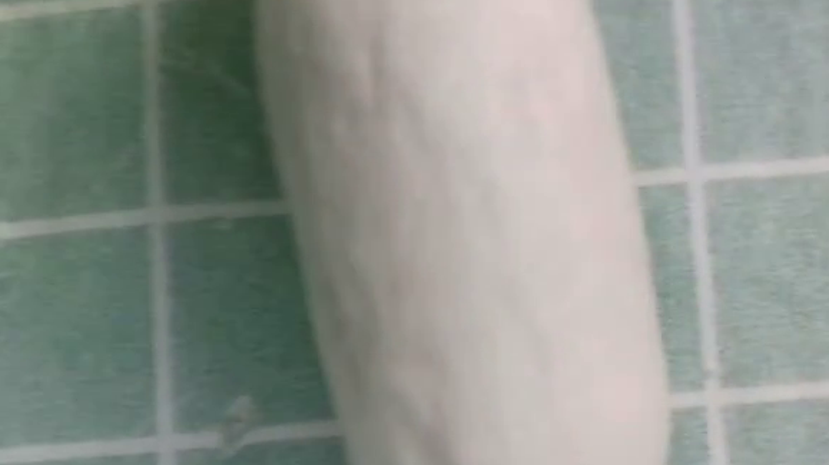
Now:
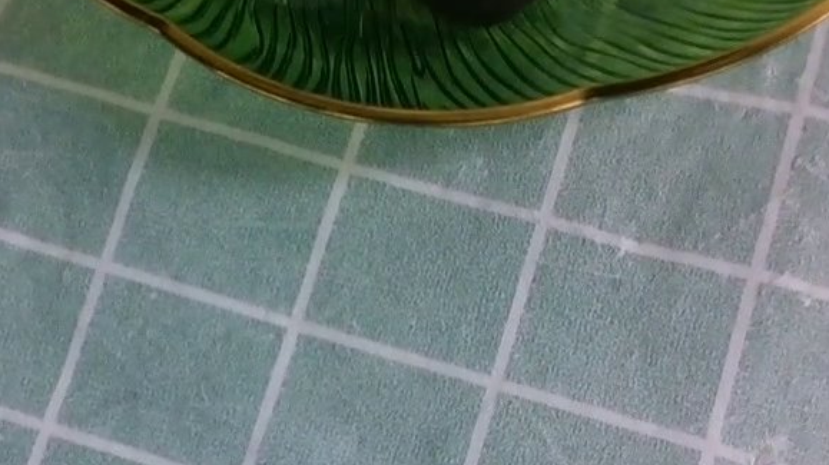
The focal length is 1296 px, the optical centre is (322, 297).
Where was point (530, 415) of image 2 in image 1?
out of view
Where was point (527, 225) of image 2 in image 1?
out of view
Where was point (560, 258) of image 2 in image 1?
out of view
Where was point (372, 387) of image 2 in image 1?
out of view
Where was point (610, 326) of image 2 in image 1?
[8, 341]
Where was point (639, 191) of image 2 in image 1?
out of view
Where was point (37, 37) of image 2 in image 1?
out of view
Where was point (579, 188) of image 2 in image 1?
out of view
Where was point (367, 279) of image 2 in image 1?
out of view
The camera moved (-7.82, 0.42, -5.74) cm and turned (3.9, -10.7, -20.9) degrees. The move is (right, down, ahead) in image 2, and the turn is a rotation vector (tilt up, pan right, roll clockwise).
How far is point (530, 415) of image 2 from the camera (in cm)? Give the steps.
Match in image 1: out of view, so can't triangulate
Depth ~ 28.4 cm
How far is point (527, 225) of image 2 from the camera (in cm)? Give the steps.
Match in image 1: out of view, so can't triangulate
Depth ~ 29.6 cm
